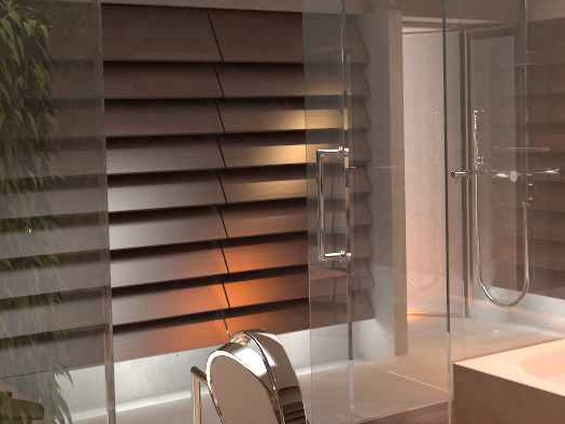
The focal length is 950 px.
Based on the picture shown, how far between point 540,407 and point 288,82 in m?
2.70

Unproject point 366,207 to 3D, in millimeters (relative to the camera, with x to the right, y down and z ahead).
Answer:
(383, -23, 4350)

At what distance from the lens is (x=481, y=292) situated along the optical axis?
3.55m

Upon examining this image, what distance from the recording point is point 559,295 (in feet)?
12.4

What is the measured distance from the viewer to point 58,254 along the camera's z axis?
2.13 meters

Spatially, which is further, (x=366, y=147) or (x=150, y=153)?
(x=150, y=153)

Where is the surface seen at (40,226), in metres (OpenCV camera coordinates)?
(-0.53, 0.03, 2.10)

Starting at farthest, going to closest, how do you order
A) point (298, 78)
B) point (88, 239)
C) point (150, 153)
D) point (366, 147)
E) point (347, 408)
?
point (298, 78) → point (150, 153) → point (366, 147) → point (347, 408) → point (88, 239)

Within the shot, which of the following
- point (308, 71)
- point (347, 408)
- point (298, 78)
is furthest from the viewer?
point (298, 78)

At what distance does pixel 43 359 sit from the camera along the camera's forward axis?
2.13 metres

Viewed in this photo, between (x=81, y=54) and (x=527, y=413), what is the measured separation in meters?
1.94

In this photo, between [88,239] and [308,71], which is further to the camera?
[308,71]

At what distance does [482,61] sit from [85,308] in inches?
75.6

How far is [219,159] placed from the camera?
5094 mm

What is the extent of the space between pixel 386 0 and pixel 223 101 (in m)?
1.21

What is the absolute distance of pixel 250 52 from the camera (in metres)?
5.15

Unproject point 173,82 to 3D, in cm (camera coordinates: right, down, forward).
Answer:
(-56, -67, 494)

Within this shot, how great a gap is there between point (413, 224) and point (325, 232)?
2.93 feet

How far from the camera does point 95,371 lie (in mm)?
2196

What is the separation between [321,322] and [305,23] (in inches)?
49.7

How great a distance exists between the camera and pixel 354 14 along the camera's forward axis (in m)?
4.24

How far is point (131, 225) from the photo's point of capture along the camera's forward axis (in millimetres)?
4892

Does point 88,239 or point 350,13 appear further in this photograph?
point 350,13
